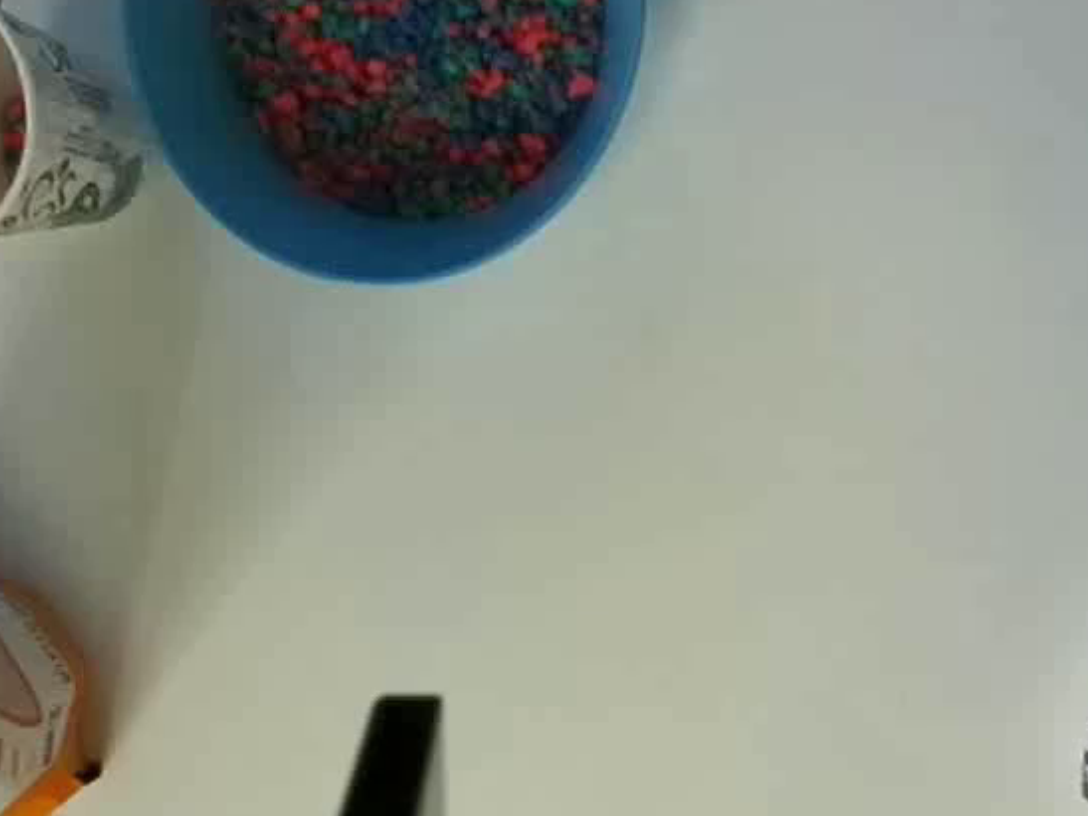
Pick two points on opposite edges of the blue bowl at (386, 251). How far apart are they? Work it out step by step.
True size ≈ 16.4 cm
Opposite edges: (136, 81), (633, 81)
Size in the image = 633 − 136 = 497 px
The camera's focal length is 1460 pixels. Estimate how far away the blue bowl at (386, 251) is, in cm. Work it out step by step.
Distance from the camera = focal length × true size / size in the image = 1460 × 16.4 / 497 = 48.2 cm
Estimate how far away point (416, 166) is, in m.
0.508
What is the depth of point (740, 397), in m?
0.539
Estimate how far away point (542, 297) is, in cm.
54.6
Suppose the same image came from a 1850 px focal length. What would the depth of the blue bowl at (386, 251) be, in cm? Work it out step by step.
Distance from the camera = focal length × true size / size in the image = 1850 × 16.4 / 497 = 61.0 cm
